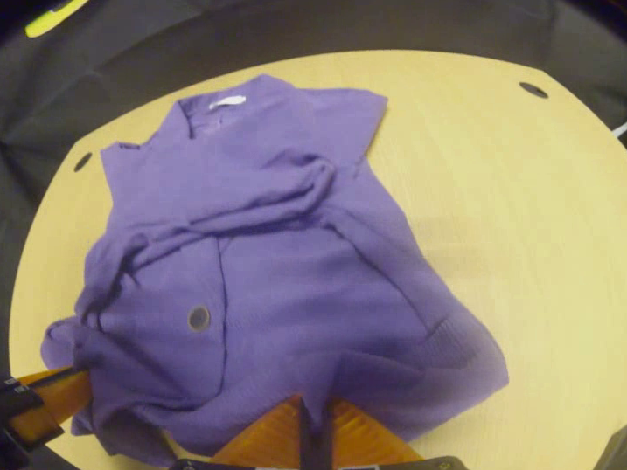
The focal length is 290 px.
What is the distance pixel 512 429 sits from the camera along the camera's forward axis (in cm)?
11.8

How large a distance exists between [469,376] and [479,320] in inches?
2.08

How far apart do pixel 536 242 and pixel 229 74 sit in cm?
57.9

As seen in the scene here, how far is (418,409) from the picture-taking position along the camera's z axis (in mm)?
130

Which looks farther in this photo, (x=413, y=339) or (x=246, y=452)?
(x=413, y=339)

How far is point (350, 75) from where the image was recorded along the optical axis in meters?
0.367

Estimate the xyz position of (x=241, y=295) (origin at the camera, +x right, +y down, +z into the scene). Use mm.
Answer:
(-53, 50, 198)

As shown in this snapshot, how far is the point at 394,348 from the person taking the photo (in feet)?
0.528

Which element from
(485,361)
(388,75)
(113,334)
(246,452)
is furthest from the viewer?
(388,75)

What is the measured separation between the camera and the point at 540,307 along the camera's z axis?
0.164 metres

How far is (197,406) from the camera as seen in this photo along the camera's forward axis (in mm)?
154

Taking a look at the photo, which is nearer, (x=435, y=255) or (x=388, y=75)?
(x=435, y=255)

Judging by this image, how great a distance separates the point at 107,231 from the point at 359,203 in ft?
0.802

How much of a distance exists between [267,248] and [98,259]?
0.571ft

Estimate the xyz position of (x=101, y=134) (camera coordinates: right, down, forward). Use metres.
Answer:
(-0.487, -0.289, 0.481)

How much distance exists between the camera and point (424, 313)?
168 mm

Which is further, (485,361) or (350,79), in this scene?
(350,79)

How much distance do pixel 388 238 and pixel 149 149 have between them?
1.150ft

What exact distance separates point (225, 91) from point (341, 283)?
388mm

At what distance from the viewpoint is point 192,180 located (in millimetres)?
248

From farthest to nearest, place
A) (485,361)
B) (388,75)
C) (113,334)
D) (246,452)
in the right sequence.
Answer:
1. (388,75)
2. (113,334)
3. (485,361)
4. (246,452)

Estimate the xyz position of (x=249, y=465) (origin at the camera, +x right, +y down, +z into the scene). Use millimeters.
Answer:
(-23, 88, 63)

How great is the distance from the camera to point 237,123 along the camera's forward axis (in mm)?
275
